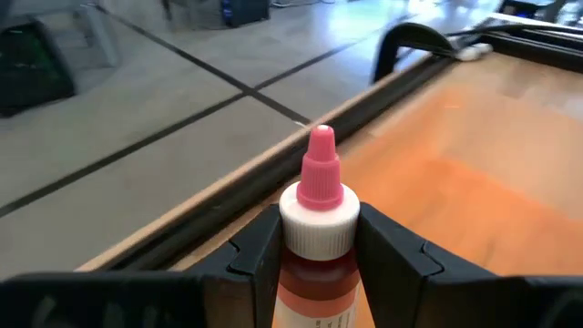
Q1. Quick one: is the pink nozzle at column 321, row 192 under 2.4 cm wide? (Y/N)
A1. Y

